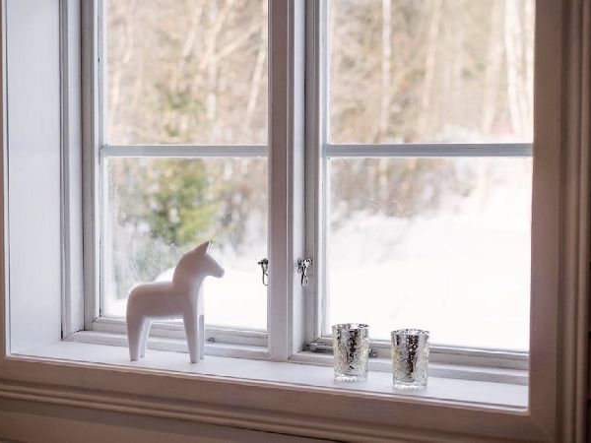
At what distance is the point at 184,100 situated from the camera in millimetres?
1911

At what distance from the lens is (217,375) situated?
1.65 m

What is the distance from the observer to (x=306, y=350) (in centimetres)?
180

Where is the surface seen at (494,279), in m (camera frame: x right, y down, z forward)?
(0.40, 0.12, 1.64)

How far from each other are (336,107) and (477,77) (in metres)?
0.31

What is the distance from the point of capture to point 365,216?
1.75 m

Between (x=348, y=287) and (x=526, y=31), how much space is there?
0.64m

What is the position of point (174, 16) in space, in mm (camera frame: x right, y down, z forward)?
(-280, -477, 1912)

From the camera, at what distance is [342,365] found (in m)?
1.60

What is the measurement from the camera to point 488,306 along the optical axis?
1651 millimetres

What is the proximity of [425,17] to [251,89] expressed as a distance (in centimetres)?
42

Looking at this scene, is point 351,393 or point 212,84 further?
point 212,84

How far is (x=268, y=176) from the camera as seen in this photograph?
1.74 m

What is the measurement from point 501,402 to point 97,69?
1221 millimetres

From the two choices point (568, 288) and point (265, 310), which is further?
point (265, 310)

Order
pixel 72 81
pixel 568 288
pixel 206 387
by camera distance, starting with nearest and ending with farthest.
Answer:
1. pixel 568 288
2. pixel 206 387
3. pixel 72 81

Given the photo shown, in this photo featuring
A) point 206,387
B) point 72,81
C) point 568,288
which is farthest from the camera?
point 72,81

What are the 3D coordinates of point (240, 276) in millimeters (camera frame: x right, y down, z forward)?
(-124, 124, 1868)

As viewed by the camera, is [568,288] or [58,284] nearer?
[568,288]

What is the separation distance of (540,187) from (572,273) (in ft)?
0.49

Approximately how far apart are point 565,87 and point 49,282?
124cm

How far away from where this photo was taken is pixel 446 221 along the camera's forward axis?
168cm

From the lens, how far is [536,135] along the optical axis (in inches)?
53.8
